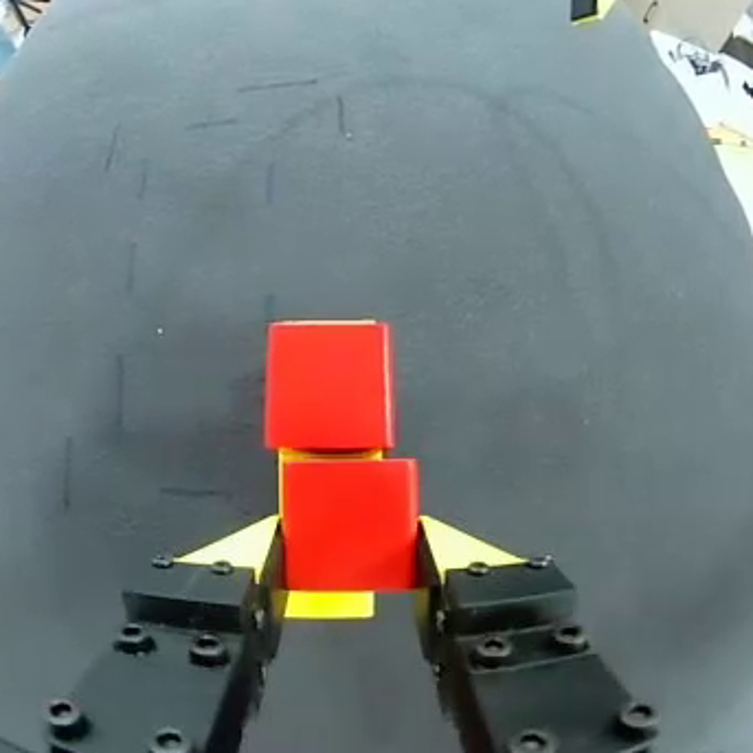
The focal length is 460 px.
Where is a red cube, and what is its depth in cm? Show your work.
Pixel: (330, 402)
Opposite edges: (330, 323), (330, 451)
Apparent size = 451 - 323 = 128 px
Physical size ~ 3.0 cm
Distance = focal length * physical size / apparent size = 460 * 3.0 / 128 = 10.8 cm
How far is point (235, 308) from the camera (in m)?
0.241
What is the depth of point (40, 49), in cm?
32.3
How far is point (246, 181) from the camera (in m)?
0.265
